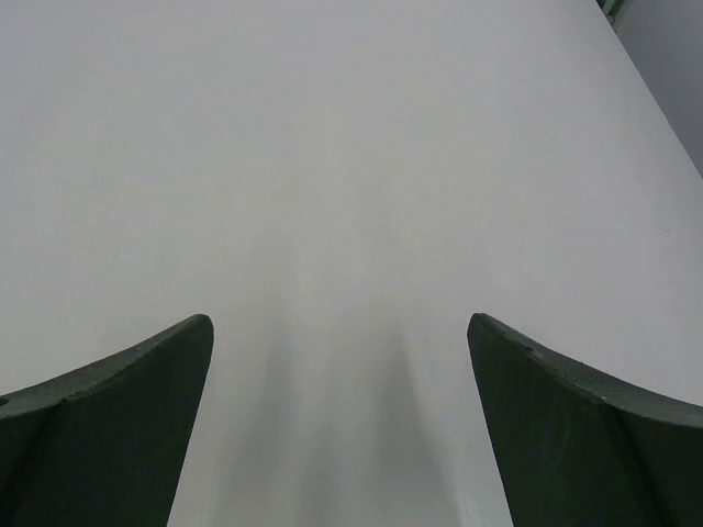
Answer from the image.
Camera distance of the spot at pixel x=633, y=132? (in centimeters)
31.5 cm
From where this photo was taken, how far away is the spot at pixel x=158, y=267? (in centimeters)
23.7 cm
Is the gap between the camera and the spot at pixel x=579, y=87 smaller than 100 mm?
No
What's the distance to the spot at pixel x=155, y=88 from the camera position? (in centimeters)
31.3 cm
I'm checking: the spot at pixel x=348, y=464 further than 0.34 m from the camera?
No
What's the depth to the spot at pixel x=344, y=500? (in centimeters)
18.5 cm
